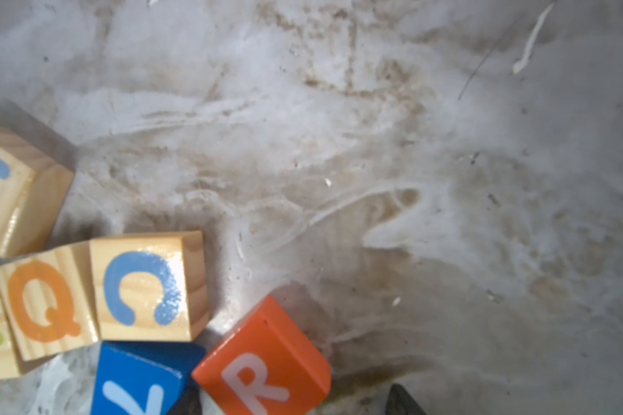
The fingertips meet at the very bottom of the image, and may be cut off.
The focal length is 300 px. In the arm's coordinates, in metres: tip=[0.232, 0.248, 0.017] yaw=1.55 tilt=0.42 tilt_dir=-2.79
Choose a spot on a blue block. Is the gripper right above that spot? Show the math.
Blue block: at (143, 371)
Spot straight below the gripper: (296, 402)
Gap right in the picture ≈ -0.044 m
Gap up in the picture ≈ 0.011 m
Picture right, in the arm's axes = (cos(yaw), sin(yaw)) = (cos(1.55), sin(1.55)) = (0.021, 1.000)
Picture up, in the arm's axes = (-sin(yaw), cos(yaw)) = (-1.000, 0.021)
Move = gap right * picture right + gap up * picture up = -0.044 * (0.021, 1.000) + 0.011 * (-1.000, 0.021) = (-0.012, -0.044) m
Target = tip + move = (0.232, 0.248) + (-0.012, -0.044) = (0.220, 0.204) m
Distance to move = sqrt((-0.012)^2 + (-0.044)^2) = 0.046 m
Lined up (within 0.02 m)? 0.046 >= 0.02, so no
